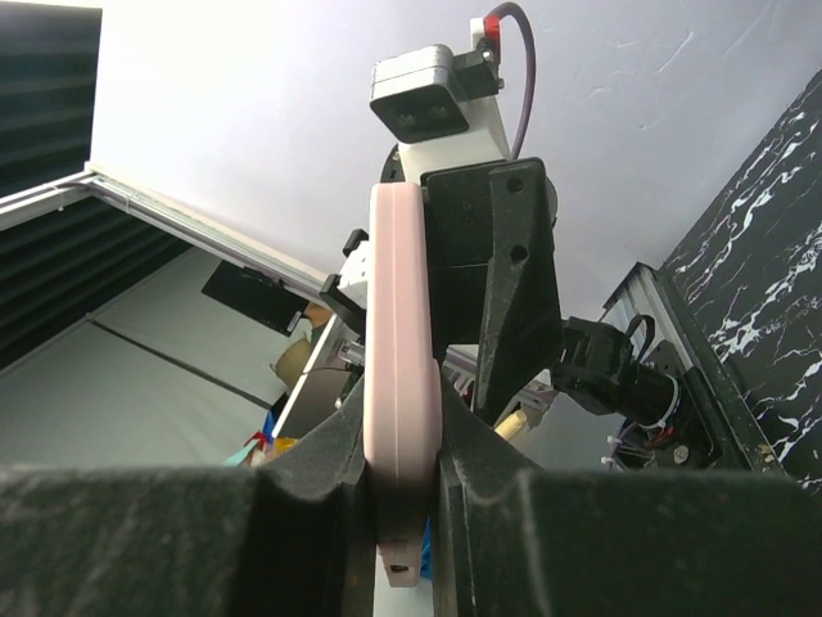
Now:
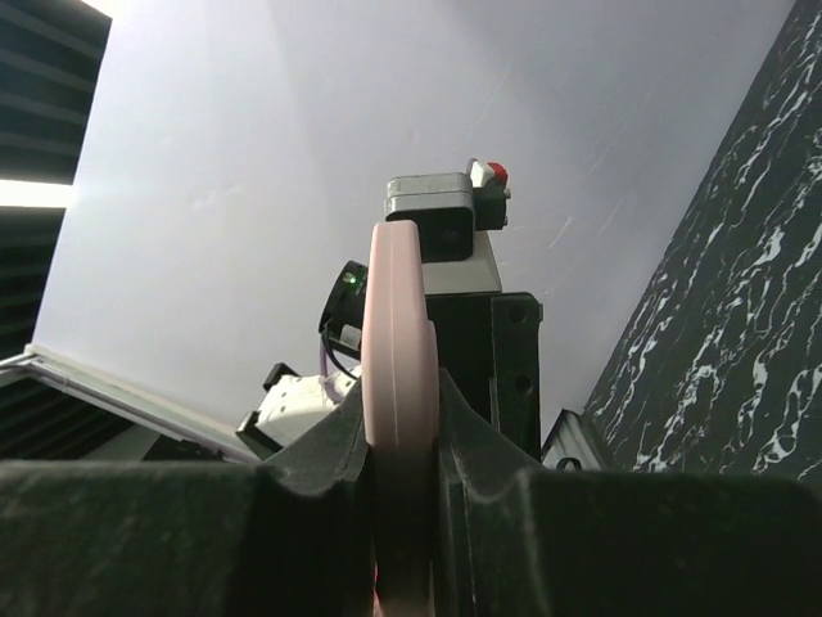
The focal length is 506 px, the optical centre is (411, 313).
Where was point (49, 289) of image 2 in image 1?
[99, 102]
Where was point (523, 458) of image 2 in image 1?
on the gripper
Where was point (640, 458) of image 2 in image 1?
[726, 323]
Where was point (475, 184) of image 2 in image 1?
moved
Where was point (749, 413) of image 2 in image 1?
out of view
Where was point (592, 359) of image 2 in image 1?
[682, 210]
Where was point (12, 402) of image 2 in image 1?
[81, 219]
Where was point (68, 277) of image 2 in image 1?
[116, 88]
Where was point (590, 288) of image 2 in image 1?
[697, 126]
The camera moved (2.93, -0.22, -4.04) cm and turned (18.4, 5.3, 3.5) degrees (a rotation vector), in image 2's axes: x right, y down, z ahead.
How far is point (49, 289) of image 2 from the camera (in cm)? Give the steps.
Same point in image 1: (99, 102)
Lens distortion: small
Without the rotation = (99, 102) rotated by (-18.4, -5.3, -3.5) degrees = (49, 288)
Shift in y = 288 − 289 = -1 px, too small to triangulate
Depth ≈ 90.0 cm
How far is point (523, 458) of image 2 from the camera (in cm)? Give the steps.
Same point in image 1: it moves with the camera, so can't triangulate
Depth ≈ 8.3 cm
